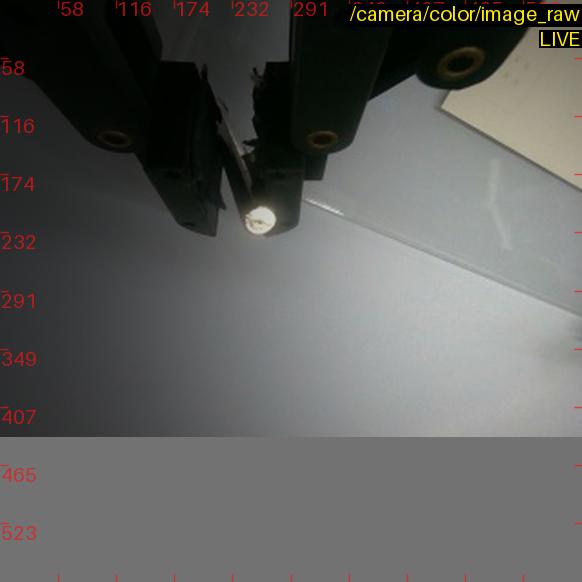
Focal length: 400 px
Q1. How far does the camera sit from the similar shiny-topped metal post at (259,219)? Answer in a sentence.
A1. From the look of it, the similar shiny-topped metal post at (259,219) is 101 millimetres from the camera.

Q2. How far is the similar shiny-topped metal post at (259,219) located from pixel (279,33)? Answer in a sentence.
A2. Between the similar shiny-topped metal post at (259,219) and pixel (279,33), the distance is 59 millimetres.

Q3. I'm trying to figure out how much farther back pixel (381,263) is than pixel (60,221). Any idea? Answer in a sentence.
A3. Measured from the camera, pixel (381,263) sits behind pixel (60,221) by 57 millimetres.

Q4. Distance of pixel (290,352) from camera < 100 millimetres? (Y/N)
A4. N

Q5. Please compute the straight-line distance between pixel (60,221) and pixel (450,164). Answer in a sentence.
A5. Going straight from pixel (60,221) to pixel (450,164) covers 150 millimetres.

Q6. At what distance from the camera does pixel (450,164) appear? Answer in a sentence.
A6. The distance from the camera to pixel (450,164) is 167 millimetres.

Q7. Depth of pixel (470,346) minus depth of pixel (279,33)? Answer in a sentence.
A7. The front-to-back separation from pixel (279,33) back to pixel (470,346) is 128 millimetres.

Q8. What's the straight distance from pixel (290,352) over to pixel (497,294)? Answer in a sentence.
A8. Pixel (497,294) lies at a distance from pixel (290,352) of about 124 millimetres.

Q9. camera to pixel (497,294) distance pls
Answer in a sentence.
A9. The distance from the camera to pixel (497,294) is 227 millimetres.

